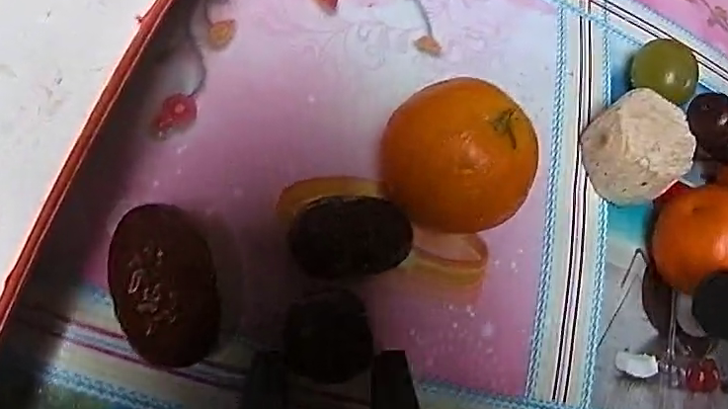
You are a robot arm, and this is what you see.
Which image half, right or left, should the arm drop a lid in so it is on the other side from the part of the red-rimmed tray near x=61, y=42?
A) right
B) left
A
Sweeping a sheet leftward across the whole view, which ends up covered first: the large tangerine near x=457, y=155 or the small tangerine near x=704, y=237?
A) the small tangerine
B) the large tangerine
A
If a robot sorting these two by position mixed up its rule and ordered them right-to-left instead of left-to-right, which comes first, the small tangerine near x=704, y=237 or the large tangerine near x=457, y=155?
A) the large tangerine
B) the small tangerine
B
With columns numbered from the left edge, is the column shift that would bring the red-rimmed tray near x=61, y=42 to the centre positive or negative?
A) negative
B) positive
B
To crop the large tangerine near x=457, y=155 out of the photo while keeping the dark date, which edge should you trim from: top or bottom?
A) top
B) bottom
A
